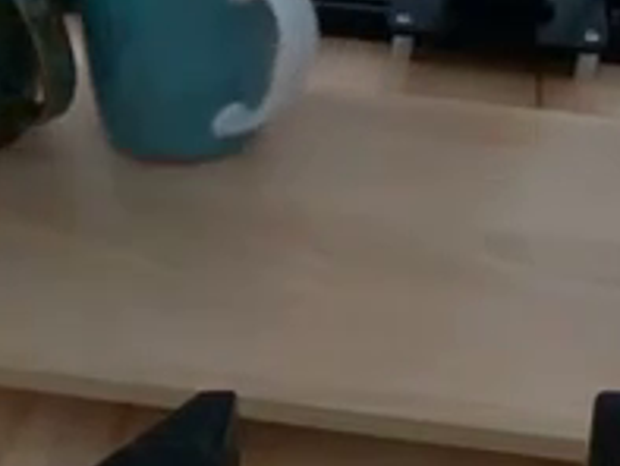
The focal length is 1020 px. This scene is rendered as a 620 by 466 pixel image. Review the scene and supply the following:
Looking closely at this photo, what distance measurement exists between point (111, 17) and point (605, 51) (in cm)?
31.4

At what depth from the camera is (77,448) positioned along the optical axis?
39.1 cm

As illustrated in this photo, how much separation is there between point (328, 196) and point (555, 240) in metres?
0.096

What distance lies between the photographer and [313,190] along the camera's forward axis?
1.440ft

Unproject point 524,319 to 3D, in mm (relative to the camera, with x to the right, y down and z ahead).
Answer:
(81, 33, 383)

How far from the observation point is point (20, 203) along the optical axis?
17.02 inches

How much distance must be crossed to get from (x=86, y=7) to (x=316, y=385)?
17.1cm

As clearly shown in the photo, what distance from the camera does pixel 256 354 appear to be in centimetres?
36.9

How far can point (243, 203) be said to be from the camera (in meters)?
0.433

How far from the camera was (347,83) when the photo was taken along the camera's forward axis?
1.883 feet

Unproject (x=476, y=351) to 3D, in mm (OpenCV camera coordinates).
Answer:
(61, 43, 371)

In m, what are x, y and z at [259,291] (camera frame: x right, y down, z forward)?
(-0.019, 0.023, 0.393)

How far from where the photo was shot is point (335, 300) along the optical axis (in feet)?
1.279

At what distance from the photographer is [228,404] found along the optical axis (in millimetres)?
108

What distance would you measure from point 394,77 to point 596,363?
0.258 m

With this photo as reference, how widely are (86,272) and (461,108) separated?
194 millimetres

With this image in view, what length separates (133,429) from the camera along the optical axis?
1.309ft
